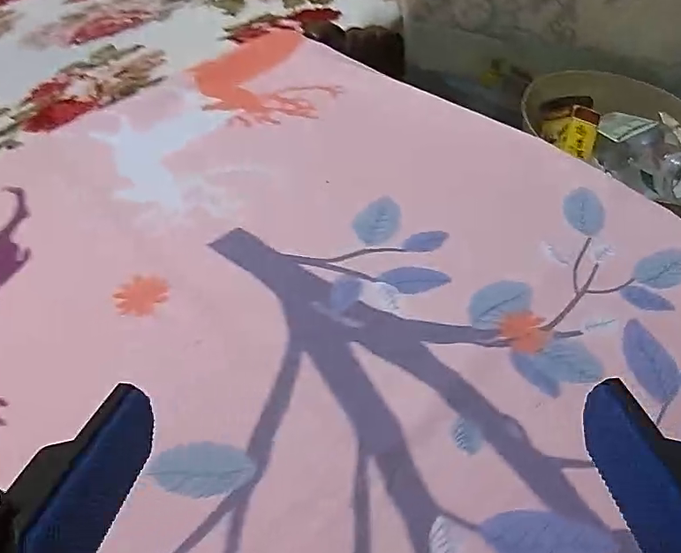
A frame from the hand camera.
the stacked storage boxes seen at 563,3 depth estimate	49 cm.
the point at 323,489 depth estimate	21 cm.
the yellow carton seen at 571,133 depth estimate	39 cm.
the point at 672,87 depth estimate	48 cm.
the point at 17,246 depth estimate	32 cm.
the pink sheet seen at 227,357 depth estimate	26 cm.
